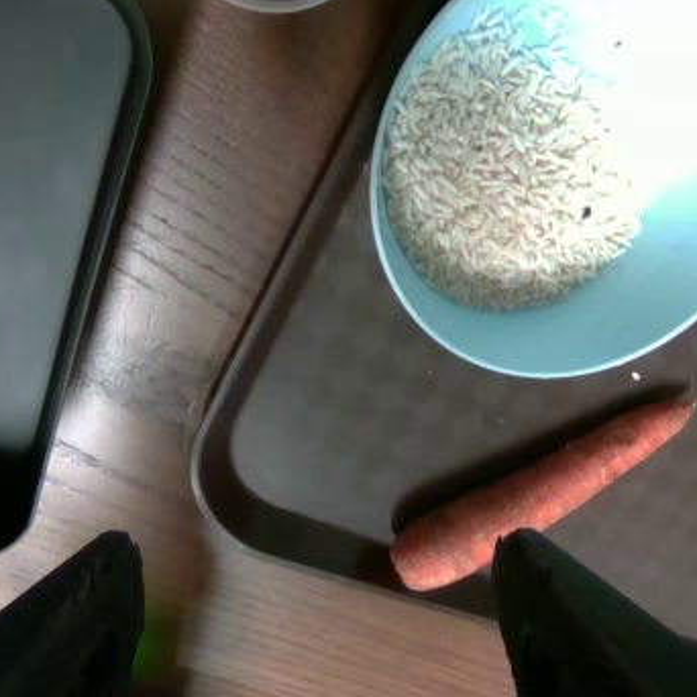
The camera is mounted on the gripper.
Am I right that the carrot at <441, 551> is wider than 4.4 cm? Return a boolean. Answer: False
What does the carrot at <441, 551> measure lengthwise (cm)? Answer: Approximately 12.8 cm.
How far is the carrot at <441, 551> from me, looking through this camera (cm)? Answer: Approximately 25.3 cm.
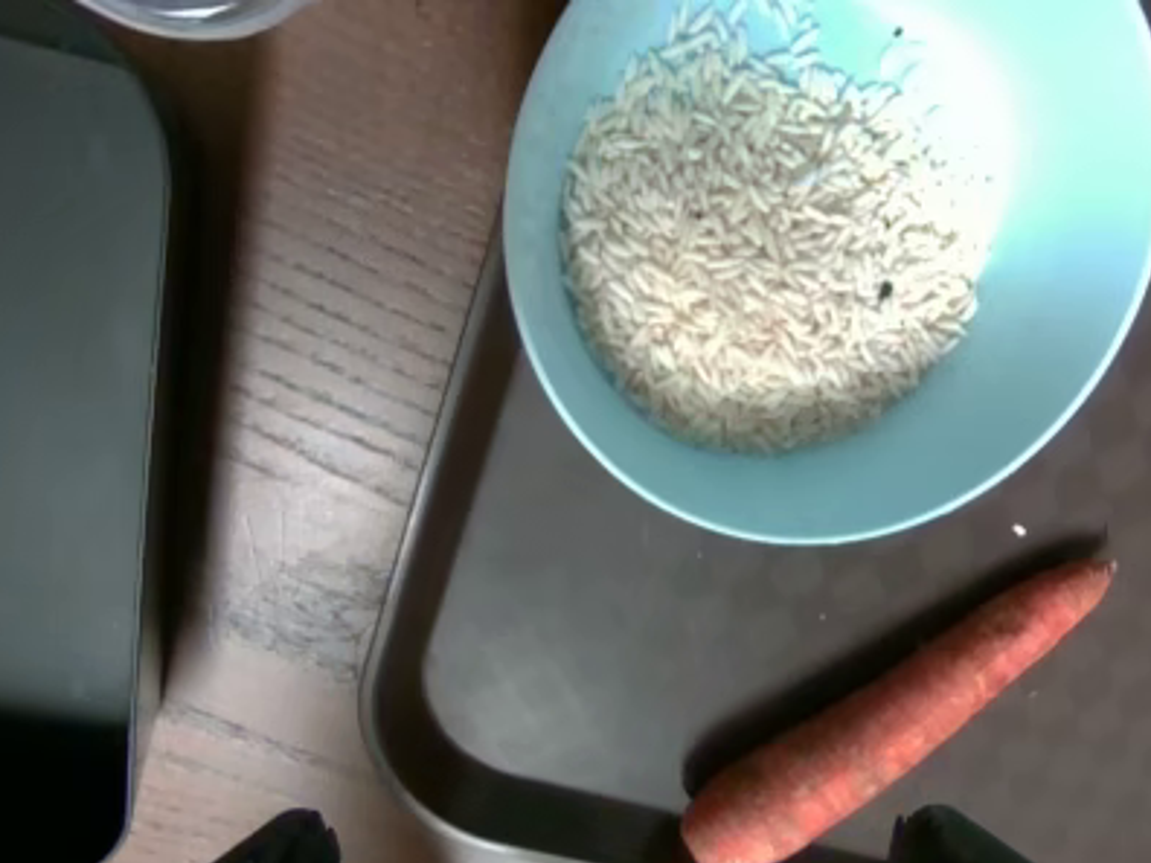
How far is the carrot at <786, 794> from me, looking through this camera (cm)? Answer: Approximately 24.2 cm.
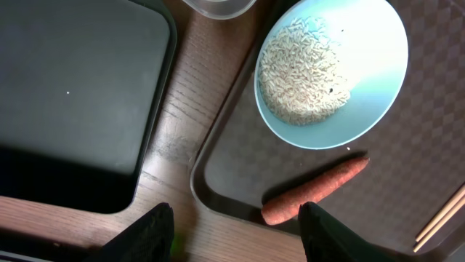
How far is the carrot at <280, 209> from me, looking through this camera (cm)? Answer: Approximately 25.4 cm.
